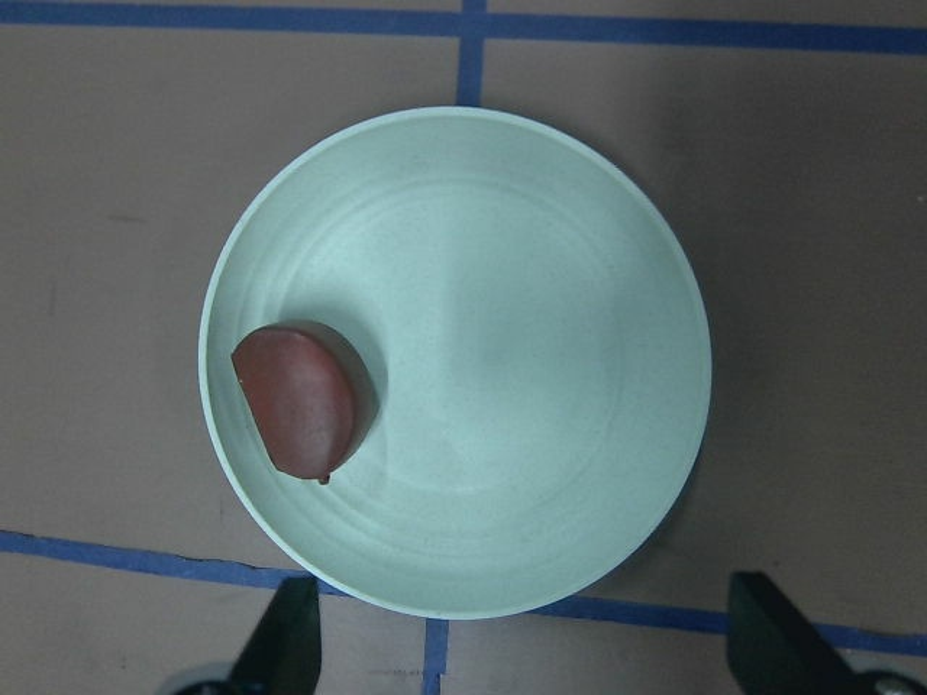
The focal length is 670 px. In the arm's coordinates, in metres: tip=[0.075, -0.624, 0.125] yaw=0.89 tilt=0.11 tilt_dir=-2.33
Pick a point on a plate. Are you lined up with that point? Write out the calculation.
Plate: at (580, 364)
Going straight down, the gripper lands at: (527, 458)
Error right in the picture ≈ 0.021 m
Error up in the picture ≈ 0.040 m
Picture right, in the arm's axes = (cos(yaw), sin(yaw)) = (cos(0.89), sin(0.89)) = (0.629, 0.777)
Picture up, in the arm's axes = (-sin(yaw), cos(yaw)) = (-0.777, 0.629)
Move = error right × picture right + error up × picture up = 0.021 × (0.629, 0.777) + 0.040 × (-0.777, 0.629) = (-0.018, 0.041) m
Target = tip + move = (0.075, -0.624) + (-0.018, 0.041) = (0.057, -0.583) m
Length of the move = √((-0.018)² + 0.041²) = 0.045 m
Lined up (within 0.02 m)? 0.045 ≥ 0.02, so no
